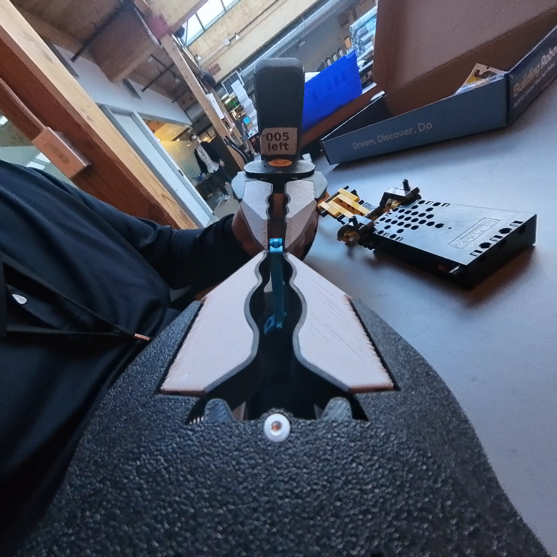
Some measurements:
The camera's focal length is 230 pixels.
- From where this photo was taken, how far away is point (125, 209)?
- 82 cm.
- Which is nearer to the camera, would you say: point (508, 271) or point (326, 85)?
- Point (508, 271).
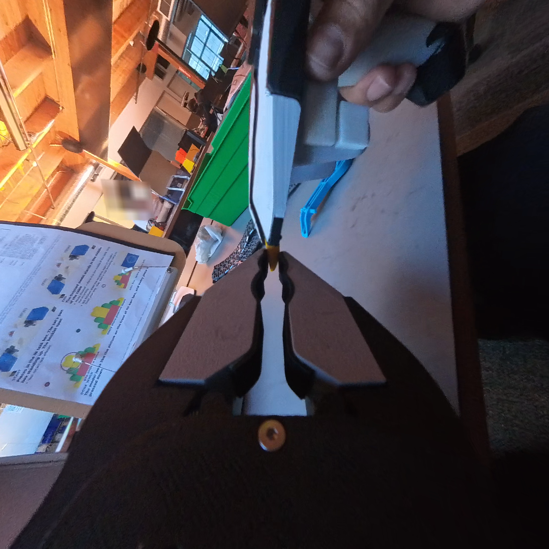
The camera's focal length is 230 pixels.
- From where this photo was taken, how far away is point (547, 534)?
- 9 cm.
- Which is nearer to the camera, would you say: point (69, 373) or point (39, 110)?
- Point (69, 373).
